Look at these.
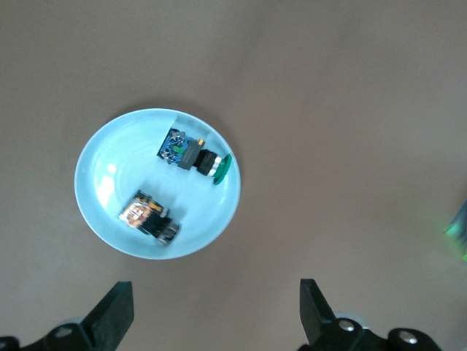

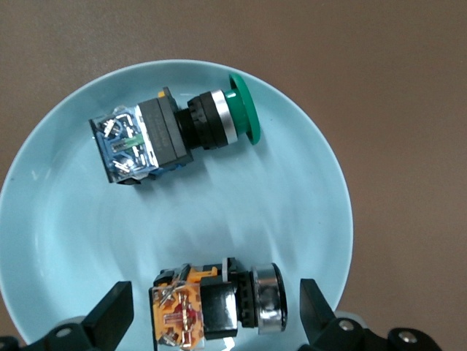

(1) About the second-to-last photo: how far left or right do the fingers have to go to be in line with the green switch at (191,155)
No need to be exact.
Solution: 38 millimeters left
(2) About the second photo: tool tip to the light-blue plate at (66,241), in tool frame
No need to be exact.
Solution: 85 millimeters left; 27 millimeters up; 4 millimeters back
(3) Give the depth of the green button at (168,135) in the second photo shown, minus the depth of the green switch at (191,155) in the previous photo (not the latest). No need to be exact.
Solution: -172 millimeters
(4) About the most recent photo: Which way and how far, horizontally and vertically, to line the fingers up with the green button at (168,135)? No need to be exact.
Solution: 22 millimeters left; 85 millimeters up
